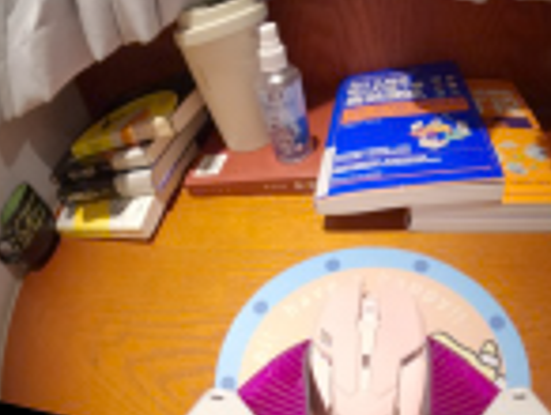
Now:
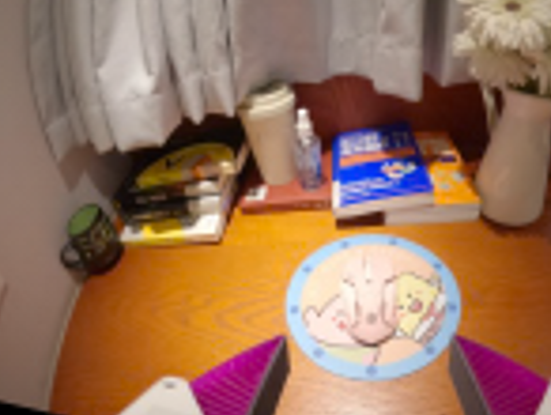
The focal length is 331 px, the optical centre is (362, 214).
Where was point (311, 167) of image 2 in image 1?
[288, 123]
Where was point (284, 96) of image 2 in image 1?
[242, 6]
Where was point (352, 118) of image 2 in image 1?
[369, 54]
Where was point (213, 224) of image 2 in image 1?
[142, 212]
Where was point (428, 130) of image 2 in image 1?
[484, 78]
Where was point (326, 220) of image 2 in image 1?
[309, 216]
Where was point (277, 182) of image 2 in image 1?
[242, 148]
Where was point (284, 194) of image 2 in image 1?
[250, 167]
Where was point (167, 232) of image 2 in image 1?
[95, 220]
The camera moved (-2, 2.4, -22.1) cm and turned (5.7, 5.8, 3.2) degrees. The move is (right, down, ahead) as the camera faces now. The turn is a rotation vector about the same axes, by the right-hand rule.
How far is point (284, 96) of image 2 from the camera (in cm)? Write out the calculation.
In image 1: (242, 6)
Lens distortion: too large to triangulate
Depth by eye ≈ 45.2 cm
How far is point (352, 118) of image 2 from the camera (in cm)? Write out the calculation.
In image 1: (369, 54)
Lens distortion: too large to triangulate
Depth by eye ≈ 60.4 cm
